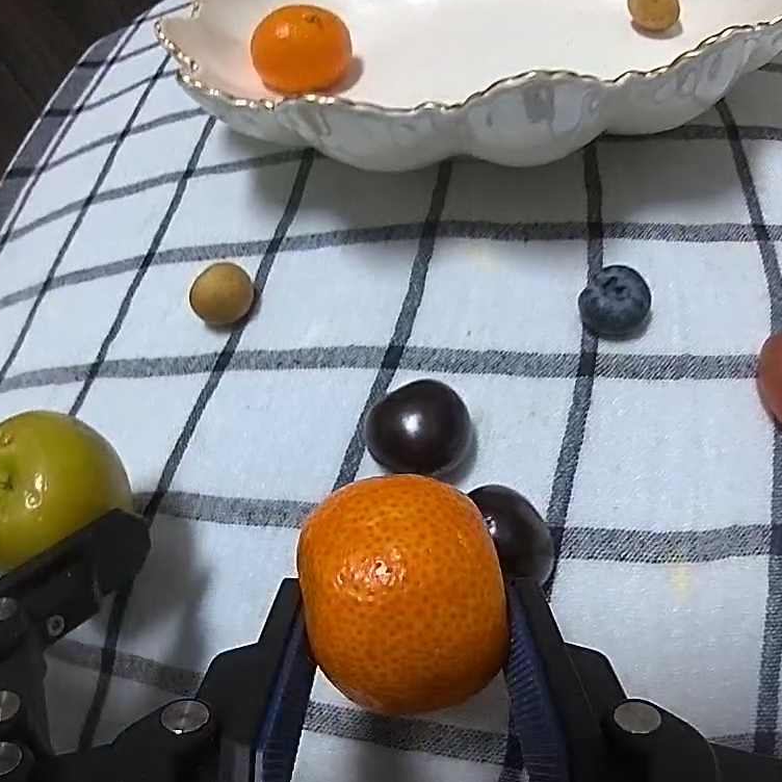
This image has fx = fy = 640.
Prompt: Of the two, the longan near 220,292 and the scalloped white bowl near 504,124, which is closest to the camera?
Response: the scalloped white bowl

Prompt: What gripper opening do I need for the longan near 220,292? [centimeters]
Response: about 2.4 cm

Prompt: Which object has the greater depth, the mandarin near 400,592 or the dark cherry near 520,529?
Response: the dark cherry

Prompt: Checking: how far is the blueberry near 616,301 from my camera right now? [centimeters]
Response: about 17.7 cm

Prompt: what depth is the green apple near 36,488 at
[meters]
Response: about 0.136 m

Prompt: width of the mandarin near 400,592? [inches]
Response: about 1.3 in

